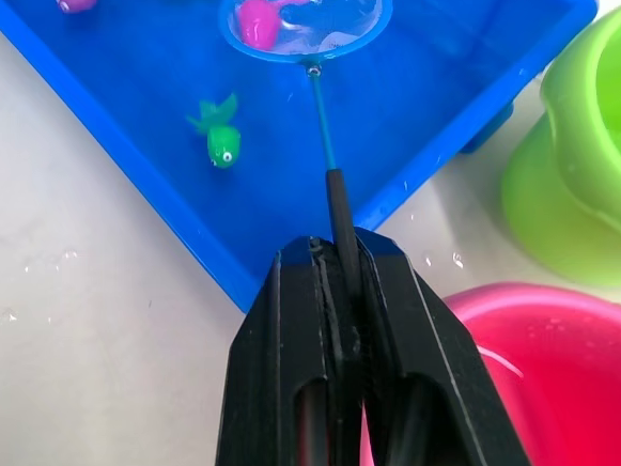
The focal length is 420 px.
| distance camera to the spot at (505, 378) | 19.7 centimetres |
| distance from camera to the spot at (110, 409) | 20.6 centimetres |
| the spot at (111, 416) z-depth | 20.5 centimetres |
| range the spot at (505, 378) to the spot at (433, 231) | 8.3 centimetres |
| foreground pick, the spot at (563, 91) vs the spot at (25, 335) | the spot at (563, 91) |
